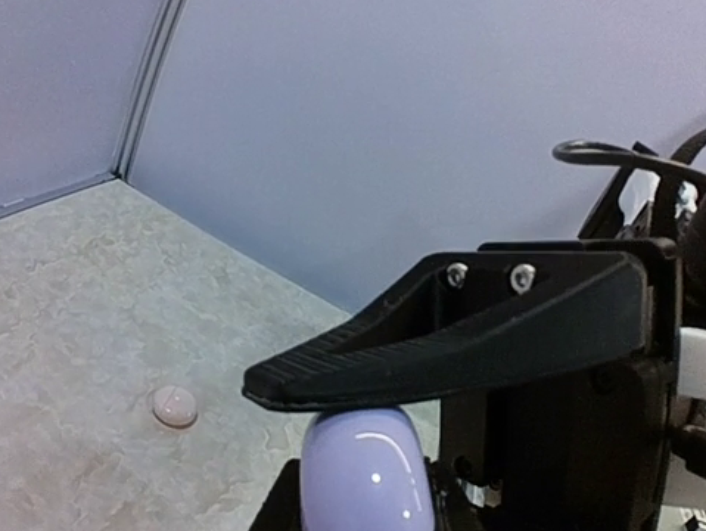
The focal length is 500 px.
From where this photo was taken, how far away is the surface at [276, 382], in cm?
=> 8.4 centimetres.
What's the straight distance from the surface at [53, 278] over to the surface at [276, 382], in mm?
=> 629 millimetres.
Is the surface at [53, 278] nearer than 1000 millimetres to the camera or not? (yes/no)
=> Yes.
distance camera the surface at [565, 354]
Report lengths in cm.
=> 9.0 centimetres.
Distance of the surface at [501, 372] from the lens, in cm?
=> 8.7 centimetres.
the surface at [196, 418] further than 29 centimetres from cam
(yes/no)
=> Yes.
